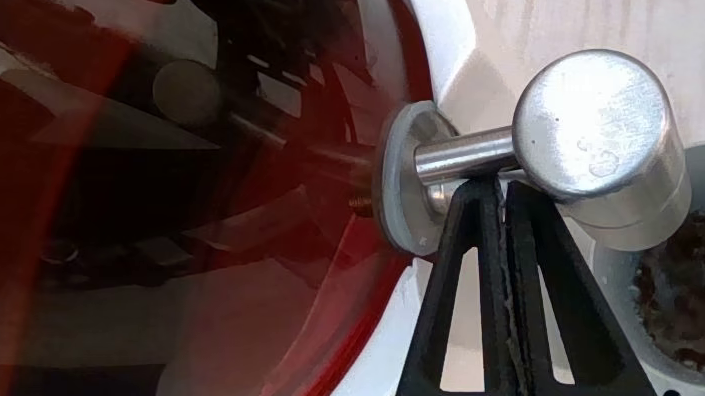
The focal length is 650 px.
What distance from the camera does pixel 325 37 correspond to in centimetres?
13.4

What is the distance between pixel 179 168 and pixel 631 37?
337 millimetres

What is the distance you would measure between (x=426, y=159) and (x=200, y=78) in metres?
0.044

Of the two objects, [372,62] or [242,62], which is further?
[372,62]

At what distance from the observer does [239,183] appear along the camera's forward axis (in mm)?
118

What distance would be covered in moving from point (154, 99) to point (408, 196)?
5.0 cm

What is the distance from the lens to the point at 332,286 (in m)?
0.136

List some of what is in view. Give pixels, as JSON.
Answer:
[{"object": "tap", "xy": [600, 137]}]

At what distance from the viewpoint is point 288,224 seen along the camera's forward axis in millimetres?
127

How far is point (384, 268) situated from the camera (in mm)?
141

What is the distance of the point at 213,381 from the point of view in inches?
5.08

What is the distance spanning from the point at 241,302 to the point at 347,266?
0.077ft

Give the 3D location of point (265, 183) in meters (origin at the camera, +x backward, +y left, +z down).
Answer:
(-0.122, 0.015, -0.003)

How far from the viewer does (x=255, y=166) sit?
0.120 metres

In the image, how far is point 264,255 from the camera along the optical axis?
0.125 metres

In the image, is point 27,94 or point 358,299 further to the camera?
point 358,299

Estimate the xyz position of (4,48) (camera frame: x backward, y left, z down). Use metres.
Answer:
(-0.090, 0.044, -0.019)
